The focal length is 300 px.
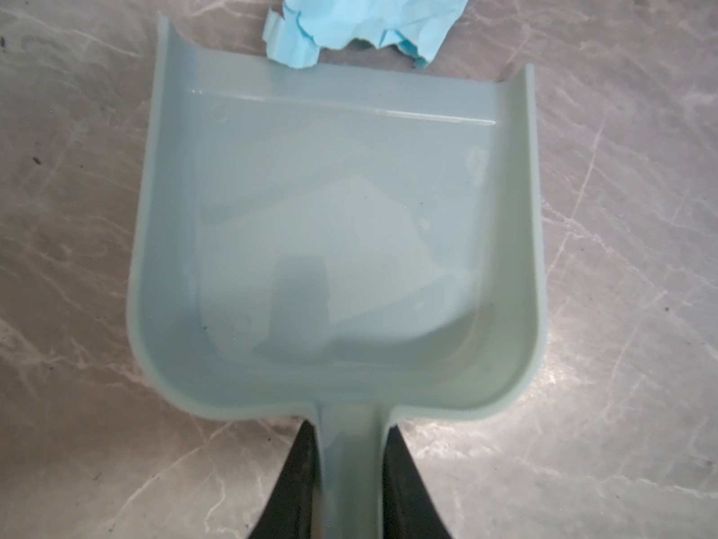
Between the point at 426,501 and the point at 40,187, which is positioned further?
the point at 40,187

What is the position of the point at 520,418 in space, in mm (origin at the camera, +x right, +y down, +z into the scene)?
(67, 58, 129)

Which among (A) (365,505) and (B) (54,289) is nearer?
(A) (365,505)

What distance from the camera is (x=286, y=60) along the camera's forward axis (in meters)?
0.106

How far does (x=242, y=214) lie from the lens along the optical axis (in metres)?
0.107

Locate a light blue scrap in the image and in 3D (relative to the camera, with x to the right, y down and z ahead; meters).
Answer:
(357, 28), at (-0.001, -0.081, 0.107)

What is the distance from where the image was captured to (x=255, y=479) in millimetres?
125

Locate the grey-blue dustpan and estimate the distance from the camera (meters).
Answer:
(338,234), 0.111 meters

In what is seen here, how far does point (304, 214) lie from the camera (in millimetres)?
110

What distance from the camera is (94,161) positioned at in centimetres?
11.4

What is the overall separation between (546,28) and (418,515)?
0.527 ft

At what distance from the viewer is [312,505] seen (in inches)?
3.19

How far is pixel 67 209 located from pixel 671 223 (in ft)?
0.800

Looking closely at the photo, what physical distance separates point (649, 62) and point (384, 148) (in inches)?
4.42

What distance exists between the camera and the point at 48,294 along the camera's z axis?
0.382 feet

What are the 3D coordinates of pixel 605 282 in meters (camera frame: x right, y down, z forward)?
(0.101, 0.005, 0.128)

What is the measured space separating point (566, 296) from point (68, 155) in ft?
0.678

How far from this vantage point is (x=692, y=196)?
128 millimetres
